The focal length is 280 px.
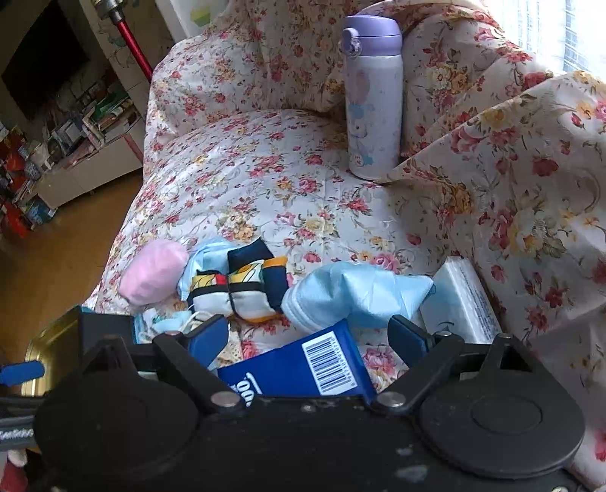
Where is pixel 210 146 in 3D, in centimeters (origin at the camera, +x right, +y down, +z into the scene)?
(-18.6, -18.9, 47.5)

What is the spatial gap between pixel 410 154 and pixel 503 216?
17.1 cm

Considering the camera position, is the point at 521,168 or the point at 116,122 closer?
the point at 521,168

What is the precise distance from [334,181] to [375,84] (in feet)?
0.418

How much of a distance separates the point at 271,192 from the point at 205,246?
12.0 cm

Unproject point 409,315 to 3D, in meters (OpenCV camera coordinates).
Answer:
(0.059, 0.040, 0.159)

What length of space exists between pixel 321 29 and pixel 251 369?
48.5cm

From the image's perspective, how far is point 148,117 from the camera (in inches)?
21.70

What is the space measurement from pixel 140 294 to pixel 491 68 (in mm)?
349

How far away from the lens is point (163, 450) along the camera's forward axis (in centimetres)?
3.6

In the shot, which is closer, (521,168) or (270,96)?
(521,168)

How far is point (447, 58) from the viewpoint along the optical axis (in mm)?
193

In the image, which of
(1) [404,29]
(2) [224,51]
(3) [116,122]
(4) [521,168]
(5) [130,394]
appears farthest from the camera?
(3) [116,122]

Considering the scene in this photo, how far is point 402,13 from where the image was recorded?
0.190 metres

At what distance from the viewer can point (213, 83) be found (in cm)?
51.8

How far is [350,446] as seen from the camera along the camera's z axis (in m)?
0.043

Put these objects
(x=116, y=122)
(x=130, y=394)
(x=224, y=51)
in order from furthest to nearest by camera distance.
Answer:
(x=116, y=122), (x=224, y=51), (x=130, y=394)

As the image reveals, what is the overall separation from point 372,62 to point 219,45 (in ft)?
1.526

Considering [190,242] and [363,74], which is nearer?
[363,74]

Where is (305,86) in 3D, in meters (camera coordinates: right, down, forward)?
(-0.010, -0.314, 0.481)

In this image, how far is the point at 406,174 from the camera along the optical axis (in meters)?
0.245

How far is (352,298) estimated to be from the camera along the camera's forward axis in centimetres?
15.1

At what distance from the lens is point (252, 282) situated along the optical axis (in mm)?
218
